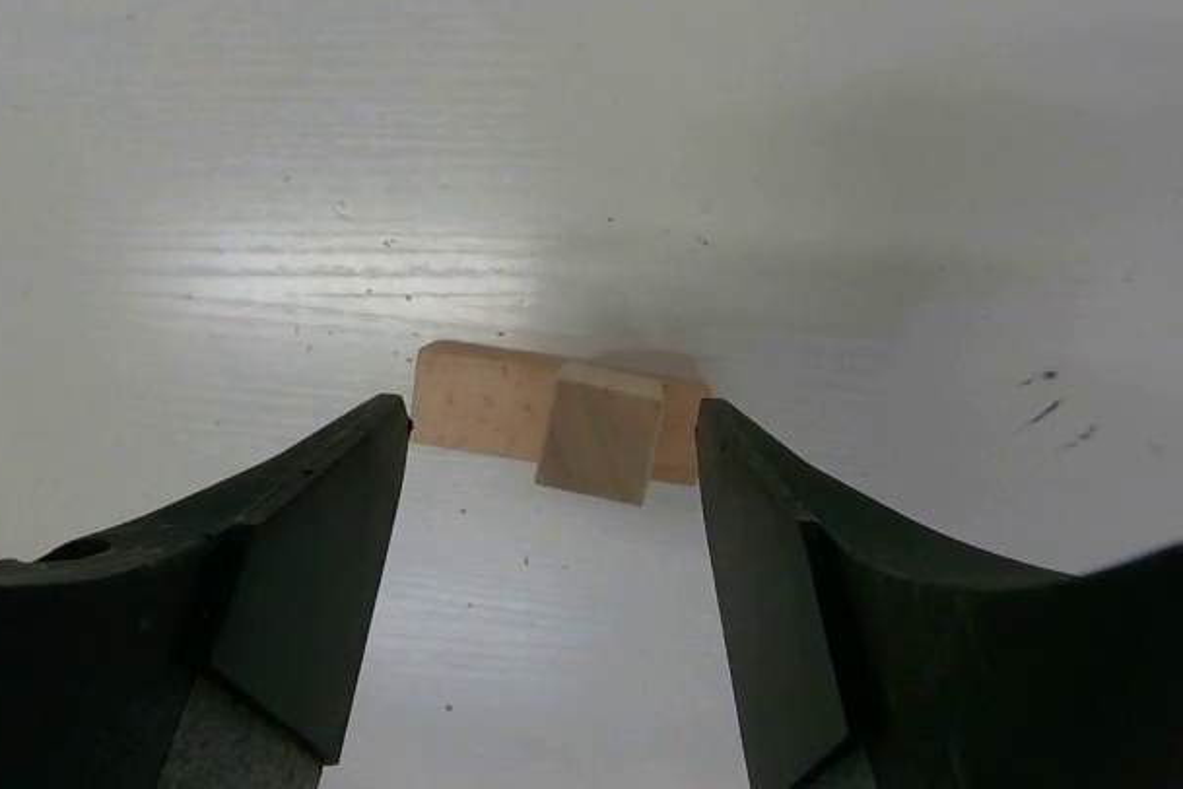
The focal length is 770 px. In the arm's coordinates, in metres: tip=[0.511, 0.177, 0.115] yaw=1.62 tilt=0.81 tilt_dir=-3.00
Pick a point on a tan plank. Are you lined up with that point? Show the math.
Tan plank: pixel (607, 418)
Spot straight below the gripper: (576, 377)
Error right in the picture ≈ 0.008 m
Error up in the picture ≈ -0.010 m
Picture right, in the arm's axes = (cos(yaw), sin(yaw)) = (cos(1.62), sin(1.62)) = (-0.049, 0.999)
Picture up, in the arm's axes = (-sin(yaw), cos(yaw)) = (-0.999, -0.049)
Move = error right × picture right + error up × picture up = 0.008 × (-0.049, 0.999) + (-0.010) × (-0.999, -0.049) = (0.010, 0.008) m
New position = tip + move = (0.511, 0.177) + (0.010, 0.008) = (0.521, 0.185) m
Length of the move = √(0.010² + 0.008²) = 0.013 m
Lined up (within 0.02 m)? 0.013 < 0.02, so yes
